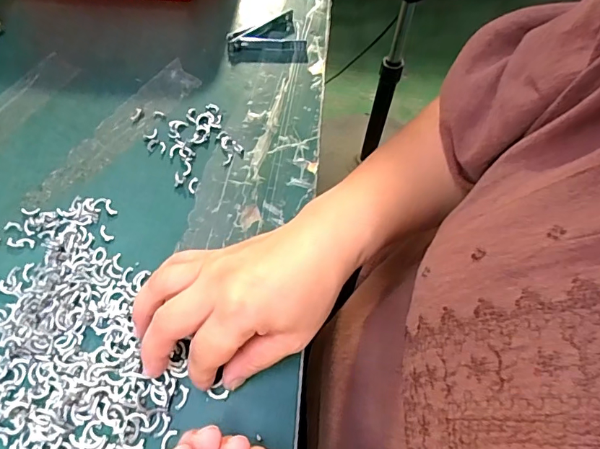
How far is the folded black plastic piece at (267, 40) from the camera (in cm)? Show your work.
Edges: (226, 45), (306, 42)
Actual size ≈ 7.8 cm
Size in the image = √((306 − 226)² + (45 − 42)²) = 80 px
Focal length ≈ 450 px
Distance from the camera = focal length × actual size ÷ size in the image = 450 × 7.8 ÷ 80 = 43.9 cm
